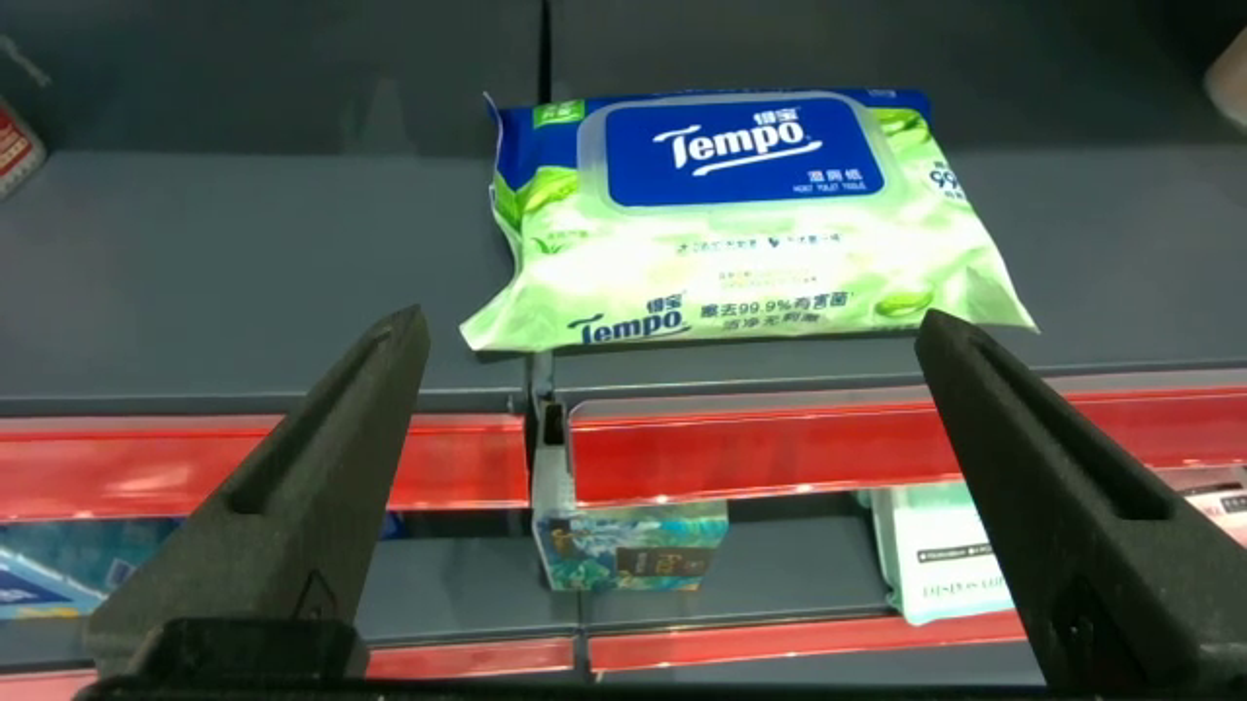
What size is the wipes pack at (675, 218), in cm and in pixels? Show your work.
True span ~ 16.6 cm
Edge pixels: (502, 227), (969, 204)
Span in pixels = sqrt((969 - 502)**2 + (227 - 204)**2) = 468 px
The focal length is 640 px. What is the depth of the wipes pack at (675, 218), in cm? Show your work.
Distance from the camera = focal length * true span / span in pixels = 640 * 16.6 / 468 = 22.7 cm
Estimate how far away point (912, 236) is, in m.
0.216
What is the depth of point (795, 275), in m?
0.218
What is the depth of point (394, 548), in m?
0.611
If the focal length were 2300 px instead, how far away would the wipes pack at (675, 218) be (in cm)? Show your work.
Distance from the camera = focal length * true span / span in pixels = 2300 * 16.6 / 468 = 81.6 cm
